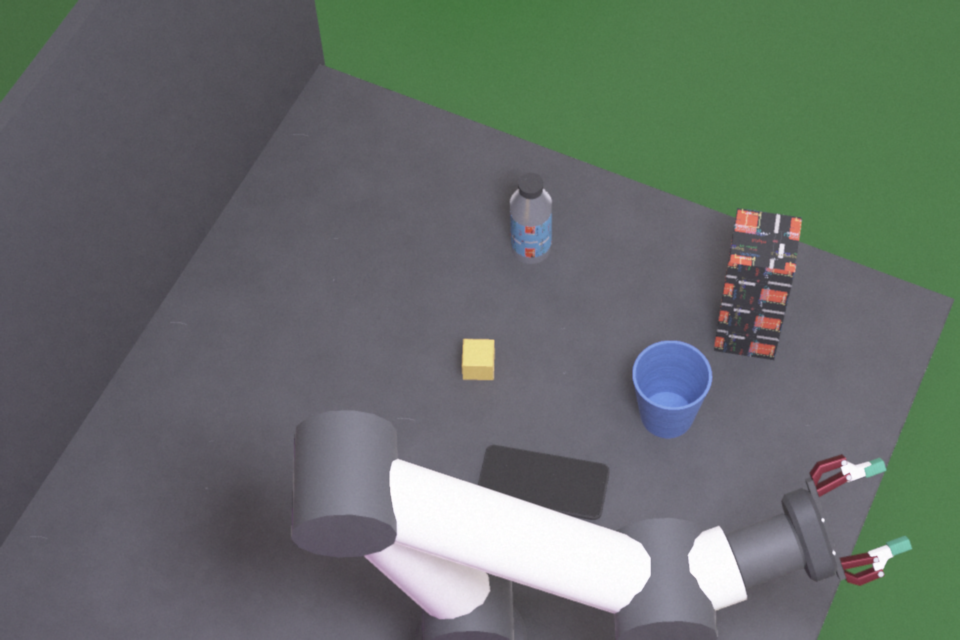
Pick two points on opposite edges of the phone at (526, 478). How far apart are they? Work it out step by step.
True size ≈ 14.6 cm
Opposite edges: (481, 471), (605, 493)
Size in pixels = √((605 - 481)² + (493 - 471)²) = 126 px
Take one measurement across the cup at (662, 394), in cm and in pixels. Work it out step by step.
True size ≈ 10.9 cm
Opposite edges: (646, 427), (688, 344)
Size in pixels = √((688 - 646)² + (427 - 344)²) = 93 px
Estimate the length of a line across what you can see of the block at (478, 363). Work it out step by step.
True size ≈ 4.7 cm
Opposite edges: (478, 340), (478, 379)
Size in pixels = 379 - 340 = 39 px
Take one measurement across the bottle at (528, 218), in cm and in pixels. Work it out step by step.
True size ≈ 5.0 cm
Opposite edges: (510, 218), (551, 218)
Size in pixels = 551 - 510 = 41 px
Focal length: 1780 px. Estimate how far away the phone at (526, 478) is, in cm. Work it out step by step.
Depth = focal length × true size / size in pixels = 1780 × 14.6 / 126 = 206.3 cm
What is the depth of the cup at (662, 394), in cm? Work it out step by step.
Depth = focal length × true size / size in pixels = 1780 × 10.9 / 93 = 208.6 cm
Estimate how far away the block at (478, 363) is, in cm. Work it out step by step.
Depth = focal length × true size / size in pixels = 1780 × 4.7 / 39 = 214.5 cm
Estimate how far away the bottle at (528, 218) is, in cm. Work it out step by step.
Depth = focal length × true size / size in pixels = 1780 × 5.0 / 41 = 217.1 cm
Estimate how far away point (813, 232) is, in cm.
328.2
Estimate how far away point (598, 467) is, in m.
2.075
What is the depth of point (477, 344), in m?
2.131
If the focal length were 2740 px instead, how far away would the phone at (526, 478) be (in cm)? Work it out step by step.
Depth = focal length × true size / size in pixels = 2740 × 14.6 / 126 = 317.5 cm
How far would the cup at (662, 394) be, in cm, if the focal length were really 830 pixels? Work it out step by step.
Depth = focal length × true size / size in pixels = 830 × 10.9 / 93 = 97.3 cm
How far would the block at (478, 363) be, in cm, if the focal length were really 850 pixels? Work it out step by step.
Depth = focal length × true size / size in pixels = 850 × 4.7 / 39 = 102.4 cm
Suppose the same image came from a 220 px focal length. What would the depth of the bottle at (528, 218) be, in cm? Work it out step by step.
Depth = focal length × true size / size in pixels = 220 × 5.0 / 41 = 26.8 cm
